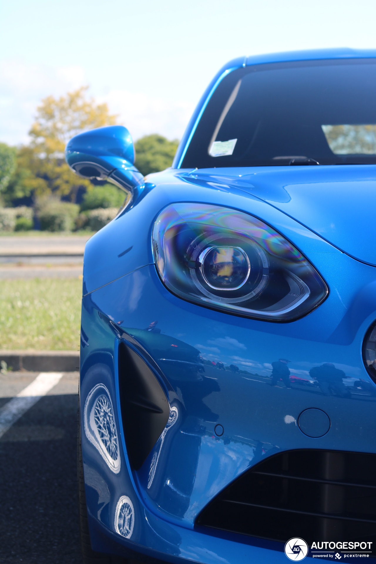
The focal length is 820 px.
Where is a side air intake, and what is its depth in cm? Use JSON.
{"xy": [140, 406], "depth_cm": 164.5}
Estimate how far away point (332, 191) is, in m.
1.815
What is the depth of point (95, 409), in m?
1.710
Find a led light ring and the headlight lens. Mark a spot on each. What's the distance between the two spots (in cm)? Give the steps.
Led light ring: at (220, 298), depth ≈ 165.7 cm
Headlight lens: at (234, 264), depth ≈ 170.0 cm
Gap across the image ≈ 7.6 cm
Depth gap = 170.0 - 165.7 = 4.3 cm
Total distance = sqrt(gap across the image^2 + depth gap^2) = sqrt(7.6^2 + 4.3^2) = 8.7 cm
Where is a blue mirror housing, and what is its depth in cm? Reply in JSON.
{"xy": [105, 157], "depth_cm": 233.6}
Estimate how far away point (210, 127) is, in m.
2.578
